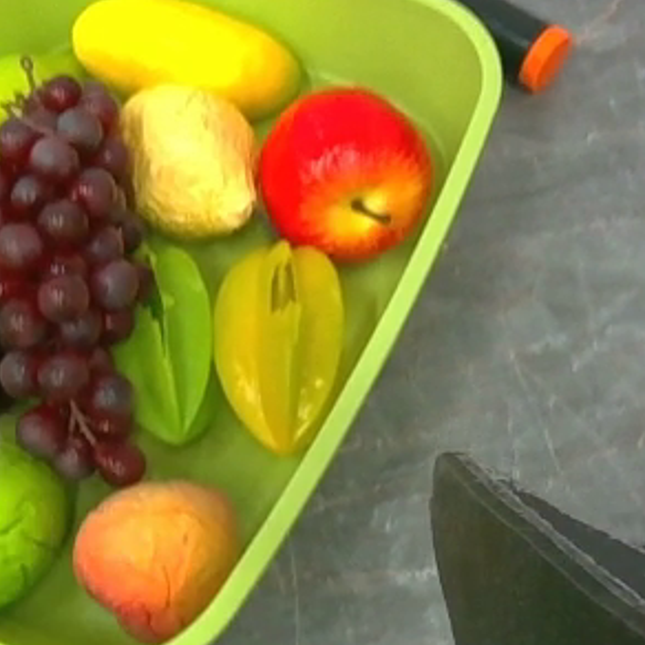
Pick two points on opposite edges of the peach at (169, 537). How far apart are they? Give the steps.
True span ≈ 6.1 cm
Endpoints: (104, 603), (216, 491)
Span in pixels = √((216 - 104)² + (603 - 491)²) = 158 px
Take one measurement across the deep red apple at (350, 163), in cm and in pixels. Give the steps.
True span ≈ 7.1 cm
Endpoints: (310, 244), (382, 100)
Span in pixels = √((382 - 310)² + (244 - 100)²) = 161 px
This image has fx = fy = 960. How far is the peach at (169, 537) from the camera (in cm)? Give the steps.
Depth = focal length × true span / span in pixels = 960 × 6.1 / 158 = 37.1 cm
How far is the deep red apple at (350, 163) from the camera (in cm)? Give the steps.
Depth = focal length × true span / span in pixels = 960 × 7.1 / 161 = 42.3 cm
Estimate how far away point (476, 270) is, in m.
0.464
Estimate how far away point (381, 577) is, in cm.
40.3
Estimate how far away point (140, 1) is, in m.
0.499
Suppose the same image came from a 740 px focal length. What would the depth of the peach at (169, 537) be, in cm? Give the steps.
Depth = focal length × true span / span in pixels = 740 × 6.1 / 158 = 28.6 cm
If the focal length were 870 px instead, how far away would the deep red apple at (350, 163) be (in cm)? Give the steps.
Depth = focal length × true span / span in pixels = 870 × 7.1 / 161 = 38.4 cm
